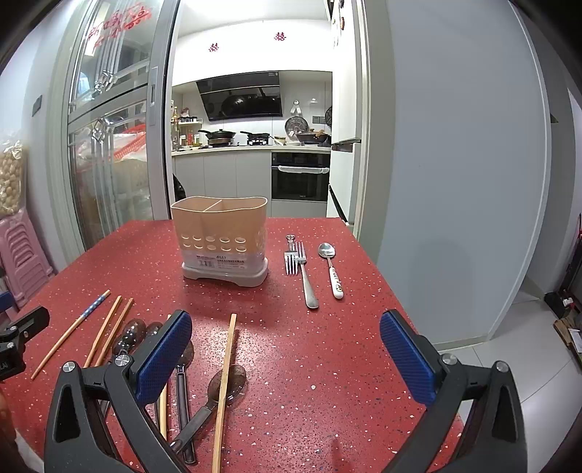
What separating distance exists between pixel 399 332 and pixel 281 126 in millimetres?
2539

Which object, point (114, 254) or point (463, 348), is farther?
point (463, 348)

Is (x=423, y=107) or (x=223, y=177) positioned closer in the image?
(x=423, y=107)

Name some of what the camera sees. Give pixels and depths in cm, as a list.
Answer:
- metal fork (303, 269): 40.4 cm
- beige two-compartment utensil holder (222, 239): 32.9 cm
- white-handled spoon (331, 269): 39.1 cm
- chopstick (226, 378): 18.8 cm

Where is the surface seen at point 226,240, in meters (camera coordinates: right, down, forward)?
(-0.089, -0.012, 0.329)

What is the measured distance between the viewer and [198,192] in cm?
213.0

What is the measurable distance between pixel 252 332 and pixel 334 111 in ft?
4.470

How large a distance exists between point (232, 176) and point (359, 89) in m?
1.680

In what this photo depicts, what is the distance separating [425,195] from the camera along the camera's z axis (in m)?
0.508

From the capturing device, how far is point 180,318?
95 mm

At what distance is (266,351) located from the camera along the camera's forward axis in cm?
24.1

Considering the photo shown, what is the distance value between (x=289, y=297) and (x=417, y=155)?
0.475 metres

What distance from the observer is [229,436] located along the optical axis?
0.142 m

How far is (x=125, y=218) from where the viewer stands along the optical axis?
0.785 metres

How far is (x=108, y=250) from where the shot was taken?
0.466 metres

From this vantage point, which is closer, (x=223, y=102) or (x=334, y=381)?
(x=334, y=381)

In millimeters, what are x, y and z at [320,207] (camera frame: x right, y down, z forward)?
(329, -391, 2069)

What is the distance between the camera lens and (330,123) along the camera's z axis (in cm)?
212.0
